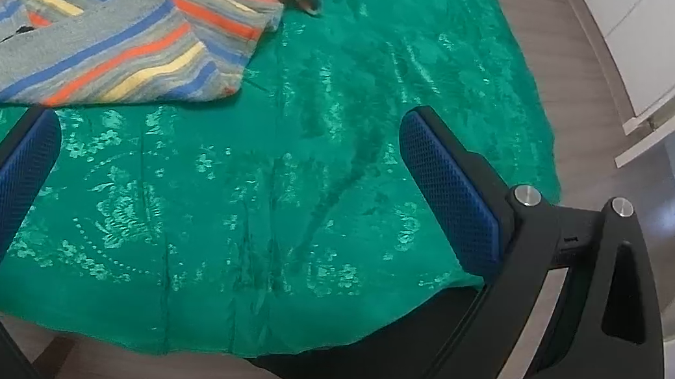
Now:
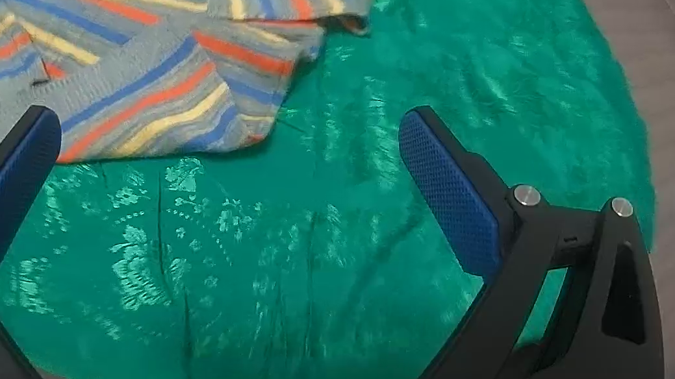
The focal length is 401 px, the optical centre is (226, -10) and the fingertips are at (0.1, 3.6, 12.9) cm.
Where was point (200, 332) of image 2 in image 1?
[178, 267]
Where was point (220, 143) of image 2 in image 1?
[199, 93]
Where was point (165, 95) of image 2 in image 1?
[146, 49]
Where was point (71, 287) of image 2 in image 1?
[54, 228]
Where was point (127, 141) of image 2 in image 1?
[111, 88]
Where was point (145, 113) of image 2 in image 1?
[128, 64]
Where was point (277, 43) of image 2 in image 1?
[247, 12]
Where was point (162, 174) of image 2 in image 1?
[143, 119]
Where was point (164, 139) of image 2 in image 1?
[148, 87]
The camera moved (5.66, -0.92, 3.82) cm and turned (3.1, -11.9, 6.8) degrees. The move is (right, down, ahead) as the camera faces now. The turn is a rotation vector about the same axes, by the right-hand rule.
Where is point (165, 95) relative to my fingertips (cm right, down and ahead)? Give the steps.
Same point in image 1: (146, 49)
Lens distortion: small
With the camera's turn undone = (146, 49) rotated by (-3.1, 11.9, -6.8) degrees = (239, 74)
Parallax in x = 239 - 165 = 74 px
Pixels from centre = 239 - 226 = 13 px
Depth = (focal length * move right - pixels from centre * move ahead) / parallax = (401 * 5.66 - 13 * 3.82) / 74 = (2269.66 - 49.66) / 74 = 2220 / 74 = 30.0 cm
Right of the camera: about -4.7 cm
Down from the camera: about 8.1 cm
Offset = (right, down, depth) - fingertips = (-4.7, 8.1, 30.0) - (0.1, 3.6, 12.9) = (-4.8, 4.5, 17.1) cm
Between the fingers? no
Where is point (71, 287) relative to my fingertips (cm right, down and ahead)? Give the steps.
Same point in image 1: (54, 228)
Lens distortion: too large to triangulate
Estimated depth: about 20.5 cm
Right of the camera: about -10.8 cm
Down from the camera: about 20.6 cm
Offset = (right, down, depth) - fingertips = (-10.8, 20.6, 20.5) - (0.1, 3.6, 12.9) = (-10.9, 17.0, 7.6) cm
Between the fingers? no
